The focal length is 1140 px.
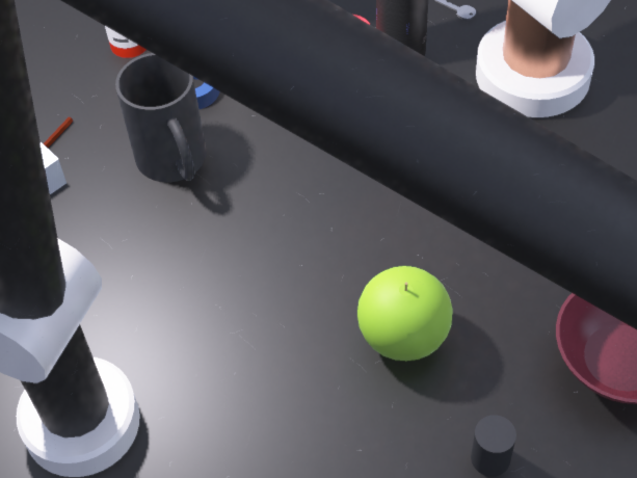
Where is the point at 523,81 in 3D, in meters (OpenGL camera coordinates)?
(0.205, 0.157, -1.141)

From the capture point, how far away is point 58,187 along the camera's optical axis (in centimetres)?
112.8

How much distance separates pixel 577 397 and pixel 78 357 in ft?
1.38

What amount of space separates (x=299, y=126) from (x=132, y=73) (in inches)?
25.07

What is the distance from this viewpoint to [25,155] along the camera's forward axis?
64.2 centimetres

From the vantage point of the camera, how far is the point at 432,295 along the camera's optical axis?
959mm

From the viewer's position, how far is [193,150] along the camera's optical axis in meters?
1.11

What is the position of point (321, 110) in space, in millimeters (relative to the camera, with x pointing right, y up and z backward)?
(1, 53, -470)

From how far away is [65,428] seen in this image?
0.92 metres

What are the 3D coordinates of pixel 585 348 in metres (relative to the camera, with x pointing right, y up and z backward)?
(0.233, -0.096, -0.999)

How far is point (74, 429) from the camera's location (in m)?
0.92

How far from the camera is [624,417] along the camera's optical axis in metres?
0.96

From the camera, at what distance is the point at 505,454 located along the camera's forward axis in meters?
0.91

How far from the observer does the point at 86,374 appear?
0.88m
